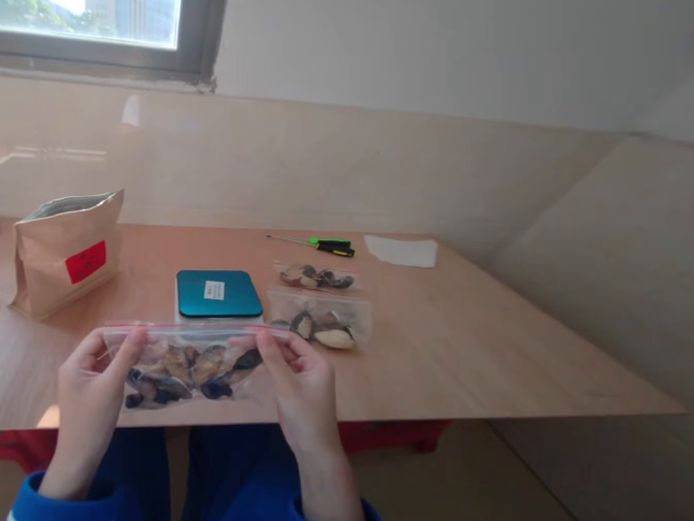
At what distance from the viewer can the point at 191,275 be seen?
516 millimetres

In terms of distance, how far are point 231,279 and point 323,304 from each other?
0.155 metres

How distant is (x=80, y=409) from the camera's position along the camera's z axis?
20.2cm

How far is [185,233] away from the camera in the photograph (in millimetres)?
674

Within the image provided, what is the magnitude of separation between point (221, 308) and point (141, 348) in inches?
9.18

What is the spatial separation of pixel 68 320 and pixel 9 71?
0.550 m

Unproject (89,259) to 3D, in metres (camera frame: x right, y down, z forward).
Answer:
(-0.332, 0.007, 0.362)

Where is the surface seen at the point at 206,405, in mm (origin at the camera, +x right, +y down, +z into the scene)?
(-148, 216, 361)

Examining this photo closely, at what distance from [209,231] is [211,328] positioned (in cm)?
48.7

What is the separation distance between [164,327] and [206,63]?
0.561 metres

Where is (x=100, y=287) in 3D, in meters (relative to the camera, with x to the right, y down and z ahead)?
(-0.384, 0.069, 0.448)

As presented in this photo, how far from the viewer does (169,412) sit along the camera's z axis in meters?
0.342

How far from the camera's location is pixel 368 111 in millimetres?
696

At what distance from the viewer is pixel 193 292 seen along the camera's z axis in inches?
18.97

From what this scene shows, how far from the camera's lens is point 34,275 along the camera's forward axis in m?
0.313

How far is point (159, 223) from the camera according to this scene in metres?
0.665

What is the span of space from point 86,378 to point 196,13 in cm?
66.8

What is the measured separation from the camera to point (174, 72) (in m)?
0.458
